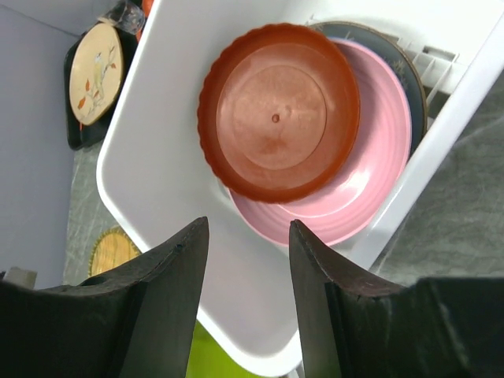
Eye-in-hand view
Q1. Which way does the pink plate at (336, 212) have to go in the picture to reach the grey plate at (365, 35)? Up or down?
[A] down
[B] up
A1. B

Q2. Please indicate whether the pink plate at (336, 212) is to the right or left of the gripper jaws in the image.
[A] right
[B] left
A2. A

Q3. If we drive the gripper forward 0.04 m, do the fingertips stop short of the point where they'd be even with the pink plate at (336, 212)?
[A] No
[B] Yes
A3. B

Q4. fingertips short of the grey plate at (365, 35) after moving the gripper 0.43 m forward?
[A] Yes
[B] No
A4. B

